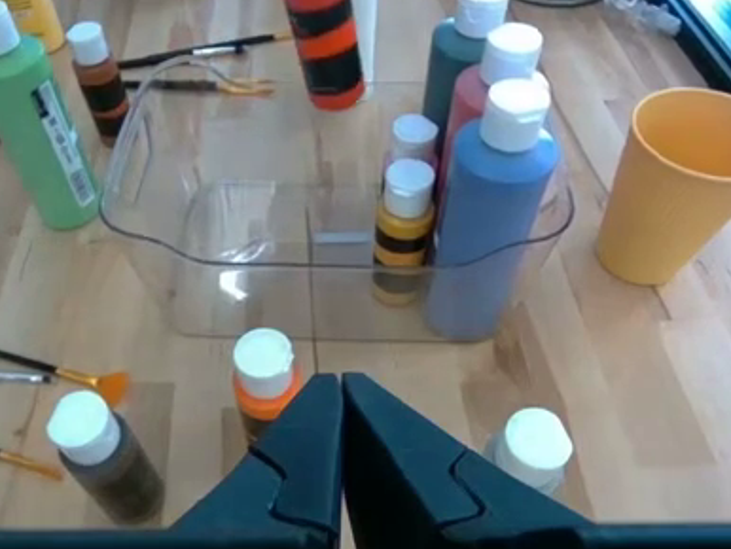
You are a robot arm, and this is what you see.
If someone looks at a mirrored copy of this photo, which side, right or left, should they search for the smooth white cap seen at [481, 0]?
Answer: left
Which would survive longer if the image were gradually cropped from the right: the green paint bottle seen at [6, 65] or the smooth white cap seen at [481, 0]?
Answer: the green paint bottle
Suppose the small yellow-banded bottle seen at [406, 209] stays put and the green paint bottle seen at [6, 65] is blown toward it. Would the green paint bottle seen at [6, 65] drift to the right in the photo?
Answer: yes
